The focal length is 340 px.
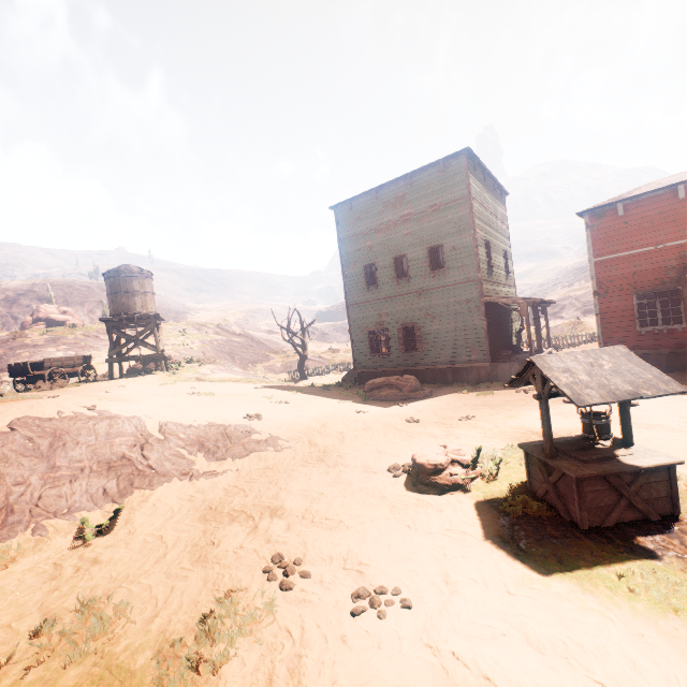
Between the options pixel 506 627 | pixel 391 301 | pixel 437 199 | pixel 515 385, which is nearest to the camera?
pixel 506 627

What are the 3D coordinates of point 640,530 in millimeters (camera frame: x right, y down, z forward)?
(3949, 2492, 4570)

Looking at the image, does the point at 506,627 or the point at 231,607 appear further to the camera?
the point at 231,607

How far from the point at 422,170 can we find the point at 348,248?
19.2ft

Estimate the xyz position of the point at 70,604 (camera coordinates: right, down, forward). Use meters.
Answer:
(-3.58, 3.43, 4.50)

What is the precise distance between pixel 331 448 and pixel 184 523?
13.0 feet

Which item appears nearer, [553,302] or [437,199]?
[437,199]

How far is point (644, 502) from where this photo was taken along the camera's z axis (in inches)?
184

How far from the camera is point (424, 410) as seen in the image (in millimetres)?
12914

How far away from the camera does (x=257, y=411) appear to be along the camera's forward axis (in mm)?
12094

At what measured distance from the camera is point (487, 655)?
312 cm

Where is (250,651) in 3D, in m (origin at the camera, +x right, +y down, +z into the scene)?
(-0.94, 3.12, 3.49)

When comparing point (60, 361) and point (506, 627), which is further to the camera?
point (60, 361)

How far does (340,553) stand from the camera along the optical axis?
15.9 ft

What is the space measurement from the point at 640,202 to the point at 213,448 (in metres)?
17.9

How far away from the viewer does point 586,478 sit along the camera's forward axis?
15.0 feet

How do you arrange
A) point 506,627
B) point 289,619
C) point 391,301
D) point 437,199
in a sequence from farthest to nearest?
point 391,301 → point 437,199 → point 289,619 → point 506,627

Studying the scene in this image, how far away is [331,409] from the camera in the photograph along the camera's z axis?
13227 millimetres

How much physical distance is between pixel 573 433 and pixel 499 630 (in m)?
6.49

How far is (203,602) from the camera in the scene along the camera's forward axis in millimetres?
4238

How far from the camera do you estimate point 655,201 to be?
13227 mm

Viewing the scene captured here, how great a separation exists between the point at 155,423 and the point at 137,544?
3932 mm

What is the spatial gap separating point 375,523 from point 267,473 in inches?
143
